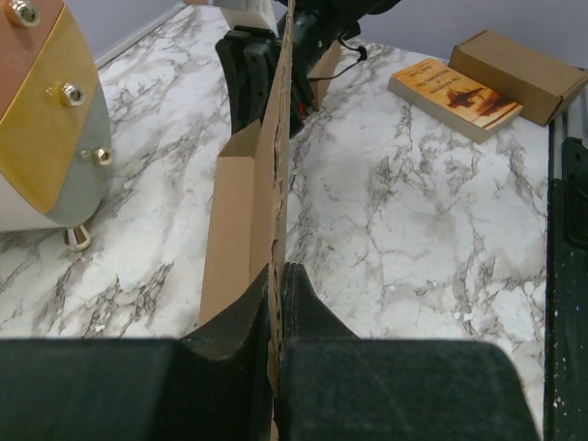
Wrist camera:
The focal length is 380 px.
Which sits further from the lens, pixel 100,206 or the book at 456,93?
the book at 456,93
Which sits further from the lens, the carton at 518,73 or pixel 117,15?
pixel 117,15
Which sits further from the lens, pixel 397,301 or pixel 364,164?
pixel 364,164
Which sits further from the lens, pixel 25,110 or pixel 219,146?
pixel 219,146
